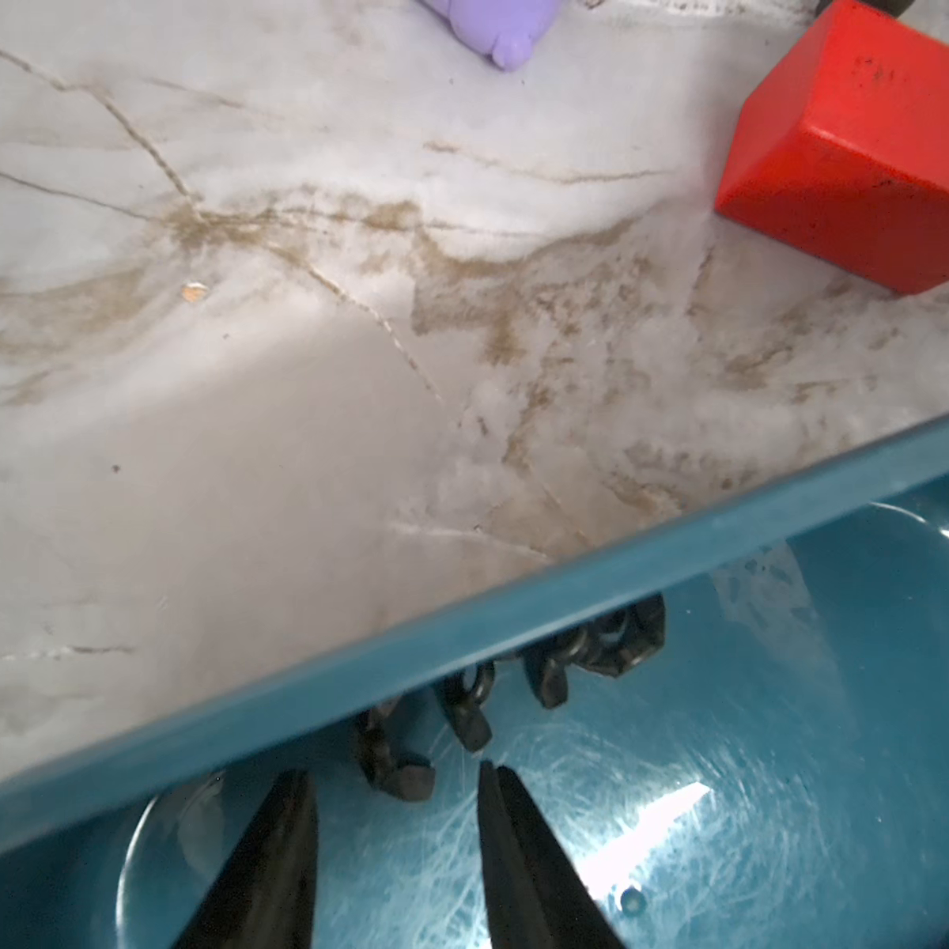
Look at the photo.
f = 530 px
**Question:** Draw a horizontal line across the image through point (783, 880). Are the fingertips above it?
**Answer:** Yes.

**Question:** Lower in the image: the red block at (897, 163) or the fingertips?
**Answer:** In the image, the fingertips appear lower than the red block at (897, 163).

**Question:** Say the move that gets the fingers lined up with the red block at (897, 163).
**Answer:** Jog 9.5 cm right and 9.5 cm up.

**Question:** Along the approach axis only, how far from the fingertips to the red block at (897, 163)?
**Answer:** 5.6 cm along the approach axis.

